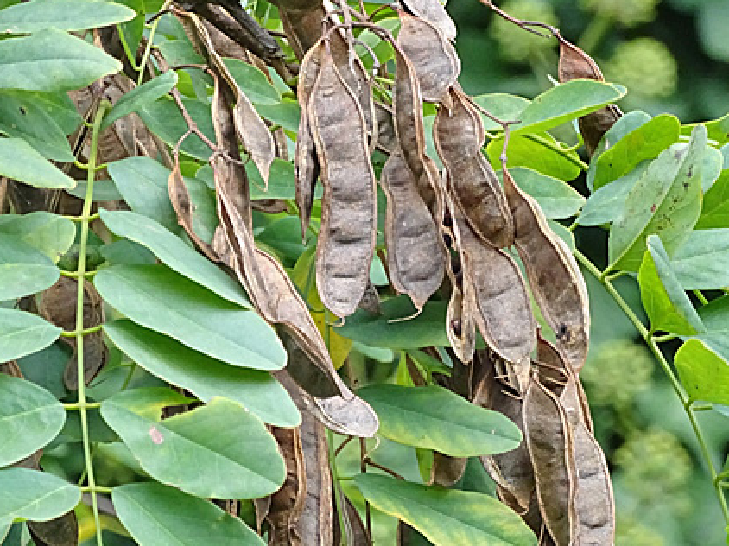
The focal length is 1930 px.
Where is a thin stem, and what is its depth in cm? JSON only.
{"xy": [80, 355], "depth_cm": 45.0}
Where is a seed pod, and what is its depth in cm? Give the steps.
Pixel: (341, 190)
Opposite edges: (327, 52), (348, 315)
Size in the image = √((348 - 327)² + (315 - 52)²) = 264 px
Actual size ≈ 6.3 cm
Depth = focal length · actual size / size in the image = 1930 · 6.3 / 264 = 46.1 cm
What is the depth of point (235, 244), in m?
0.441
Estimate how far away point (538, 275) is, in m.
0.477
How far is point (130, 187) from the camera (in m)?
0.464
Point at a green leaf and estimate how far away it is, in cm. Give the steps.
Pixel: (204, 374)
Opposite edges: (106, 330), (299, 415)
Size in the image = √((299 - 106)² + (415 - 330)²) = 211 px
Actual size ≈ 4.8 cm
Depth = focal length · actual size / size in the image = 1930 · 4.8 / 211 = 43.9 cm
